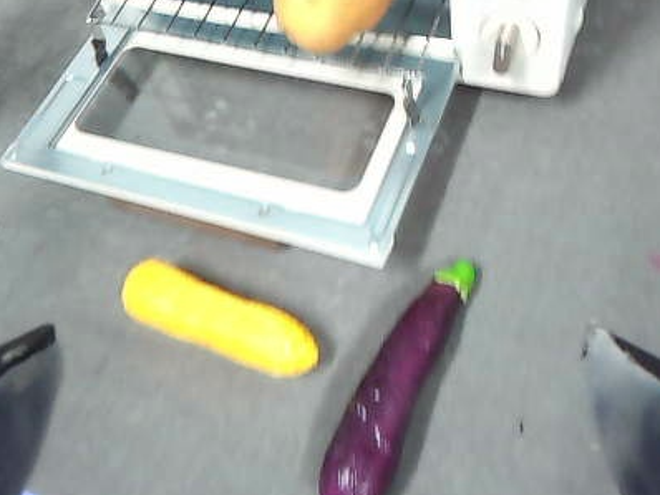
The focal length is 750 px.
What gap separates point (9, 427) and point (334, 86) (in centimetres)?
47.5

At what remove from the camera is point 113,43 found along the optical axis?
24.20 inches

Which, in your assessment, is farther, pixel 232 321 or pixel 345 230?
pixel 345 230

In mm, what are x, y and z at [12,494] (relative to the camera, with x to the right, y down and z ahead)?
(-47, 37, 114)

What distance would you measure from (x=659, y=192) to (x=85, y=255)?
1.256 feet

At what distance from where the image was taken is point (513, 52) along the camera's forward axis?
459mm

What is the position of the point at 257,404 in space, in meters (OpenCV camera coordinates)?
(-0.043, 0.093, 0.448)

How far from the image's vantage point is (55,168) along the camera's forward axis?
519mm

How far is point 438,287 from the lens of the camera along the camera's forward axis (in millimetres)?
441

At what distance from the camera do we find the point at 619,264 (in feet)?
1.492

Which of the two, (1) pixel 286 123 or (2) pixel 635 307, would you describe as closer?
(2) pixel 635 307

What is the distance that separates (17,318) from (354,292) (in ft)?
0.743

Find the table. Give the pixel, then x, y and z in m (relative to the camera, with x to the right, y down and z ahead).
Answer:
[577,287], at (0.148, 0.024, 0.452)

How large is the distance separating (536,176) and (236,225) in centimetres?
20.1

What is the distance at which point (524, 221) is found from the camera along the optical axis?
0.479 meters

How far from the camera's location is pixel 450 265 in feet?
1.550

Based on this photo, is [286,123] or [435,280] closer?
[435,280]

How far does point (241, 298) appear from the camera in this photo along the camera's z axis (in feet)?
1.590
